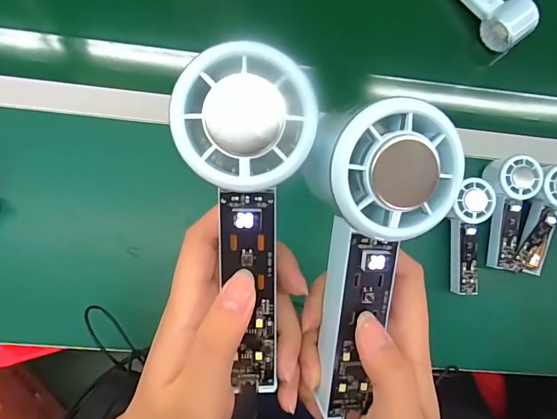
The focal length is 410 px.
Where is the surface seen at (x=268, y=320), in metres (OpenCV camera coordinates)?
(-0.004, 0.051, 0.191)

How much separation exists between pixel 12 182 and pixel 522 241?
2.323 ft

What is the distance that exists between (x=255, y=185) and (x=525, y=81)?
49.27 inches

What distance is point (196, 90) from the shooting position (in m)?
0.17

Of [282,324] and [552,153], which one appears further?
[552,153]

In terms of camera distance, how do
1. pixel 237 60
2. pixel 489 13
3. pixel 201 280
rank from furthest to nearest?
pixel 489 13 → pixel 201 280 → pixel 237 60

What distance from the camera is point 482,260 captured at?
56.8 centimetres

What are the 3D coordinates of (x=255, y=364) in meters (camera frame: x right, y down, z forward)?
(-0.010, 0.072, 0.195)

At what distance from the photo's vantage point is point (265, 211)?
0.593 feet

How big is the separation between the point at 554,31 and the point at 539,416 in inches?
35.52

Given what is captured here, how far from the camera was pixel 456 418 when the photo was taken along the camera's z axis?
0.68 m

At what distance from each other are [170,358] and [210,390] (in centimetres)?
2.6

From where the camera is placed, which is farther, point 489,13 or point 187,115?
point 489,13

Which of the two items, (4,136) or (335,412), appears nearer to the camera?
(335,412)

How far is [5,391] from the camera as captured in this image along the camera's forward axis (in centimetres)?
103.6

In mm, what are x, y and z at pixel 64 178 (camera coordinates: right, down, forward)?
(-323, -47, 643)

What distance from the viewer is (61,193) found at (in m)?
0.63

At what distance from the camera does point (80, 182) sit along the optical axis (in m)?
0.65

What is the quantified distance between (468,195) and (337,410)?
0.40 m

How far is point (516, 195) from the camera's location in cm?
52.7

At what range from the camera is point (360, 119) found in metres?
0.16

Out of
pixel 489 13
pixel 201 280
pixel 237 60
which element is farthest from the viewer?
pixel 489 13

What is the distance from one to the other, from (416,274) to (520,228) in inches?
17.54
